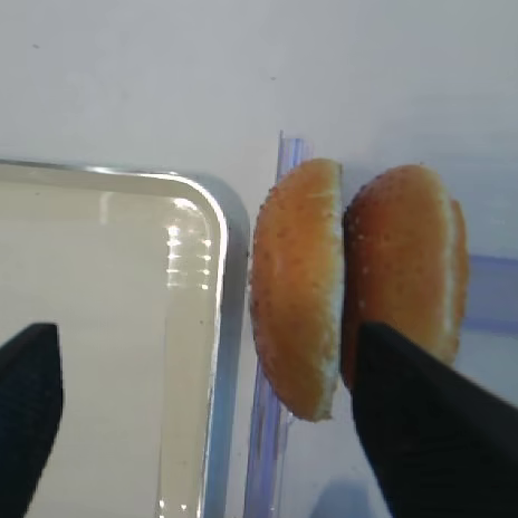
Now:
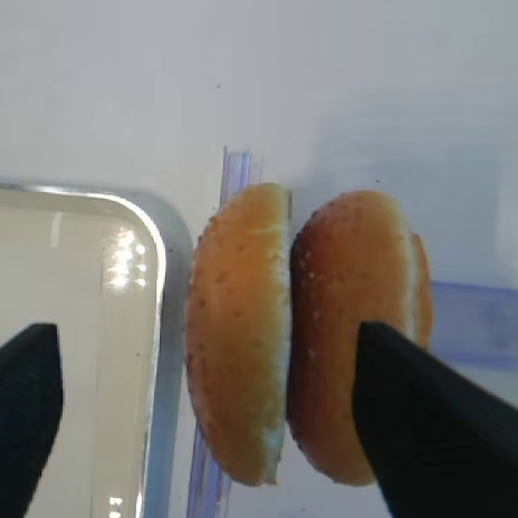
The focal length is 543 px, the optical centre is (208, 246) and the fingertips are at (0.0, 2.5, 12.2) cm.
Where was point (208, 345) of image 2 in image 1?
[272, 290]
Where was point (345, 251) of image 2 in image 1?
[391, 215]
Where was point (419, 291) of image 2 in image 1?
[457, 248]
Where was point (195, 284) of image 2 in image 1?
[259, 241]
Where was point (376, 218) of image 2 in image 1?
[419, 186]
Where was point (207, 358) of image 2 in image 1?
[271, 301]
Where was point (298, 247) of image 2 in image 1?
[348, 216]
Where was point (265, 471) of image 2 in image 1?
[321, 401]
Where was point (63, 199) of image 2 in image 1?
[125, 179]
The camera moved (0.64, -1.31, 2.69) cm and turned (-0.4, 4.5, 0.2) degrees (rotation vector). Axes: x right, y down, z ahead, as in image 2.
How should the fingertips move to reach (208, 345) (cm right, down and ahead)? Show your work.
Match in image 1: (272, 290)
Lens distortion: small
With the camera's turn undone = (272, 290) rotated by (0.4, -4.5, -0.2) degrees = (229, 286)
Parallax in y = 286 - 345 = -59 px
Pixels from centre = 286 - 246 = 40 px
Depth = (focal length * move down - pixels from centre * move ahead) / parallax = (543 * (-1.31) - 40 * 2.69) / (-59) = (-711.33 - 107.6) / (-59) = -818.93 / (-59) = 13.9 cm
Right of the camera = (x - centre x) * depth / focal length = (208 - 208) * 13.9 / 543 = 0.0 cm
Down from the camera = (y - centre y) * depth / focal length = (345 - 246) * 13.9 / 543 = 2.5 cm
From the fingertips = (right, down, depth) - fingertips = (0.0, 2.5, 13.9) - (0.0, 2.5, 12.2) = (0.0, 0.0, 1.7) cm
If I closed now, would that point be between the fingertips? no
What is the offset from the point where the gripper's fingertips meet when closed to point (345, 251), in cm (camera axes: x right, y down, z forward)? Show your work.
Match in image 1: (391, 215)
Lens distortion: small
With the camera's turn undone = (391, 215) rotated by (0.4, -4.5, -0.2) degrees = (345, 211)
Parallax in y = 211 - 251 = -40 px
Pixels from centre = 211 - 246 = -35 px
Depth = (focal length * move down - pixels from centre * move ahead) / parallax = (543 * (-1.31) - (-35) * 2.69) / (-40) = (-711.33 - (-94.15)) / (-40) = -617.18 / (-40) = 15.4 cm
Right of the camera = (x - centre x) * depth / focal length = (345 - 208) * 15.4 / 543 = 3.9 cm
Down from the camera = (y - centre y) * depth / focal length = (251 - 246) * 15.4 / 543 = 0.1 cm
From the fingertips = (right, down, depth) - fingertips = (3.9, 0.1, 15.4) - (0.0, 2.5, 12.2) = (3.9, -2.4, 3.2) cm
If I closed now, would that point be between the fingertips? no
